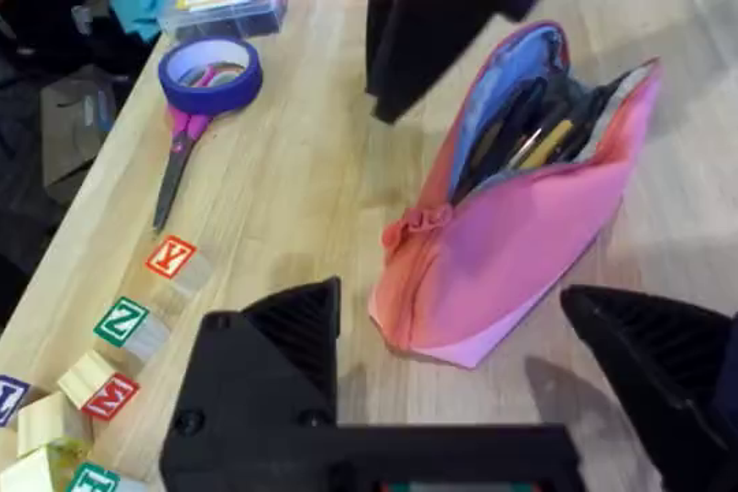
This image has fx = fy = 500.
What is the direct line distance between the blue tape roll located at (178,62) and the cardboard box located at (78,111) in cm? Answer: 172.5 cm or so.
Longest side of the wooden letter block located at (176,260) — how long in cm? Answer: It comes to about 4.2 cm.
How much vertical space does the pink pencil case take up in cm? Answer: I'd say 10.1 cm.
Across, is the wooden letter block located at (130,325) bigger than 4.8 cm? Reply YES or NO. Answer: NO
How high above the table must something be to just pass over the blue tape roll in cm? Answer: Its top is 3.7 cm up.
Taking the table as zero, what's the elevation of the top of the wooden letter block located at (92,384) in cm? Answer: It reaches 3.1 cm.
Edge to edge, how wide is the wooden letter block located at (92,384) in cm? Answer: I'd estimate 4.0 cm.
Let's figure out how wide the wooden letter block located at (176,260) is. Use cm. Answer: The wooden letter block located at (176,260): about 2.8 cm.
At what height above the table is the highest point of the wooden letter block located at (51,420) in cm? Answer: It reaches 3.1 cm.
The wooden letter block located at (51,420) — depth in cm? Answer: Maybe 30.2 cm.
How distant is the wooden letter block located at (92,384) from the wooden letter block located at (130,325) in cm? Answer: ~4.2 cm
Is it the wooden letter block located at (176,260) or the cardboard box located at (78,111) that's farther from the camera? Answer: That's the cardboard box.
